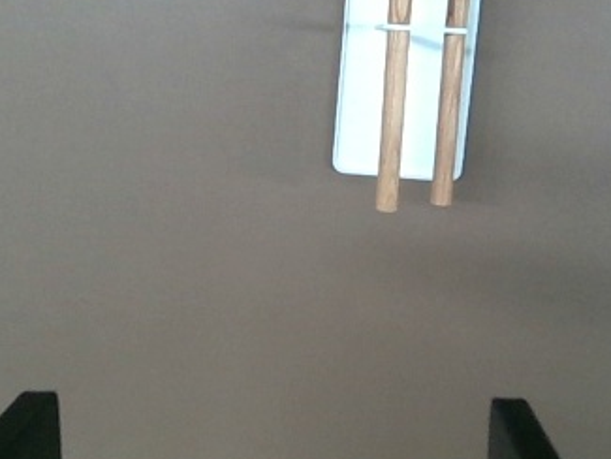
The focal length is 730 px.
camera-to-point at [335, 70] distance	0.58 m
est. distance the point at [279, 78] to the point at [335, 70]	0.05 m
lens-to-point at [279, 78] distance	0.59 m
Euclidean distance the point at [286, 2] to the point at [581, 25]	0.24 m
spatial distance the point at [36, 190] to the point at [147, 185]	0.10 m
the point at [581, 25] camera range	0.56 m
